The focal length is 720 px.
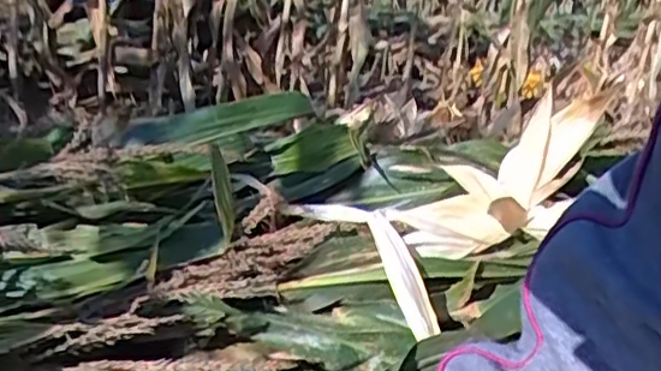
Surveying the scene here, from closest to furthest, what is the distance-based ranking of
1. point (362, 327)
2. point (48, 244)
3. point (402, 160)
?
1. point (48, 244)
2. point (362, 327)
3. point (402, 160)

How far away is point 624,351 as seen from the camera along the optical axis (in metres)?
0.267

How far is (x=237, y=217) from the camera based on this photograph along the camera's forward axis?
0.984m

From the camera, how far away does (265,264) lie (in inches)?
36.35

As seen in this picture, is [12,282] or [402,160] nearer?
[12,282]

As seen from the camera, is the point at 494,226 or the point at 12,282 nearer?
the point at 12,282

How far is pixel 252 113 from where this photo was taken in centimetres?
122.6

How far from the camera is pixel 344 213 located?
103.9 centimetres

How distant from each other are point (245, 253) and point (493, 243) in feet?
1.155

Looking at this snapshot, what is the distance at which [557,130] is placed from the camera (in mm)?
1021

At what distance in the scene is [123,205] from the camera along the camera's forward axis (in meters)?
1.014

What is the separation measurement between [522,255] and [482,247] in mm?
57

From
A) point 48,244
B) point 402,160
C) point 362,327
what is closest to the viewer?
point 48,244

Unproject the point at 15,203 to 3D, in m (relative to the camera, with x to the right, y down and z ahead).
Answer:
(-0.419, 0.024, 0.956)

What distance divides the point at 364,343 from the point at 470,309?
16.8 centimetres

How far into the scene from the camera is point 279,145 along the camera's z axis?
1.283 m

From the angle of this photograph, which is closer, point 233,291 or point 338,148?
point 233,291

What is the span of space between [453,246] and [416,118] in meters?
1.911

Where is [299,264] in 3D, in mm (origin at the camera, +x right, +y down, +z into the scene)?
(-41, 106, 962)

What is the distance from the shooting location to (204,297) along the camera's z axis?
0.890 meters

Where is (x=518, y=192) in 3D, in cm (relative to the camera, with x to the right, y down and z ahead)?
(27.4, 1.0, 105.3)

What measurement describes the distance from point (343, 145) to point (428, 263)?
31.4 centimetres

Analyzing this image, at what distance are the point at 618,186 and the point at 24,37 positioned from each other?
2.719 meters
